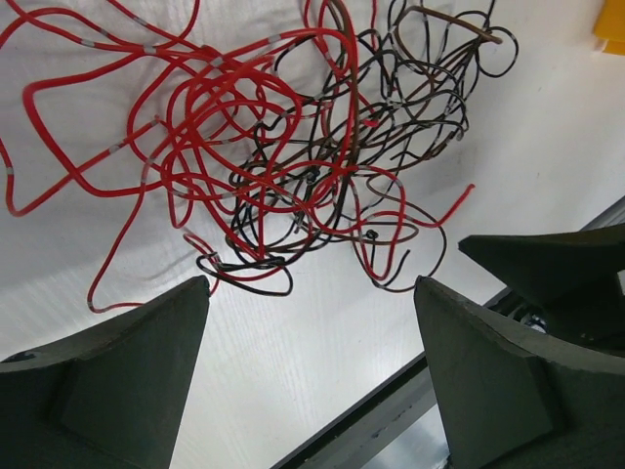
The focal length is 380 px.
[request] Is pixel <515, 362> or pixel <143, 271> the nearer one?
[reply] Pixel <515, 362>
[request] How much distance separates the camera from pixel <527, 265>? A rough figure will do.
[reply] Around 25 cm
[request] Who's farther from the camera here, pixel <562, 92> or pixel <550, 35>?
[reply] Pixel <562, 92>
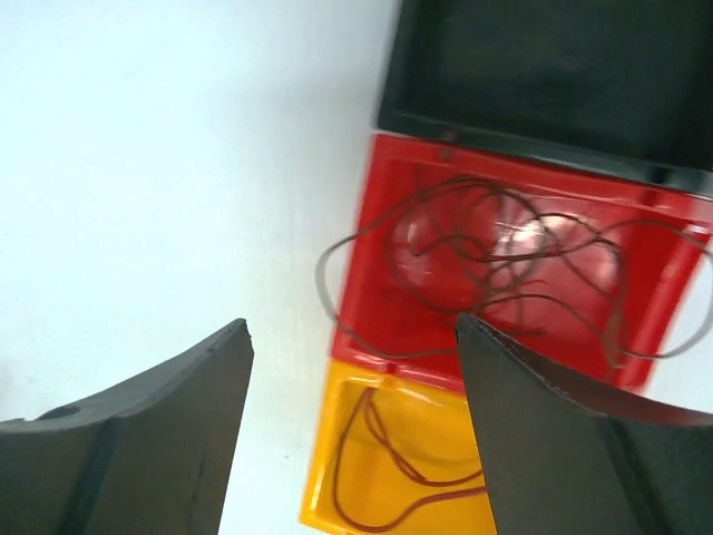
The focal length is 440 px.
[request] Is pixel <130, 315> or pixel <240, 73> the nearer one?
[reply] Pixel <240, 73>
[request] How much distance separates the camera from pixel <271, 488>? A rough figure will do.
[reply] Around 38 cm
[request] Who's farther from the camera here, pixel <183, 240> or pixel <171, 389>?
[reply] Pixel <183, 240>
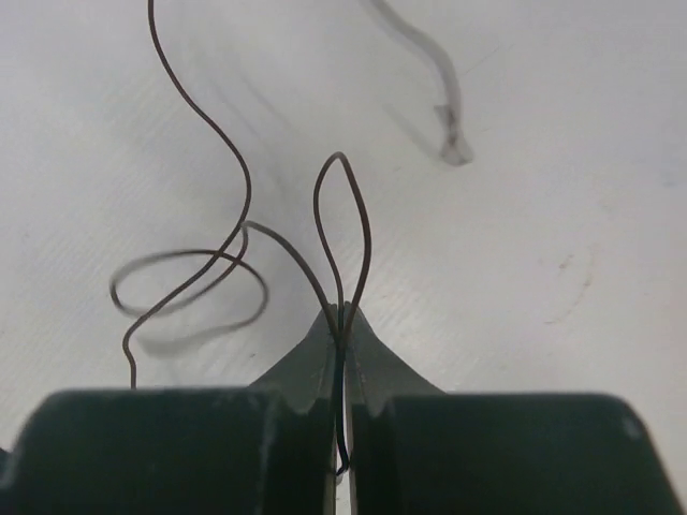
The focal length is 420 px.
[request] How much distance separates the camera from pixel <360, 44>? A rough figure will do.
[reply] Around 18 cm
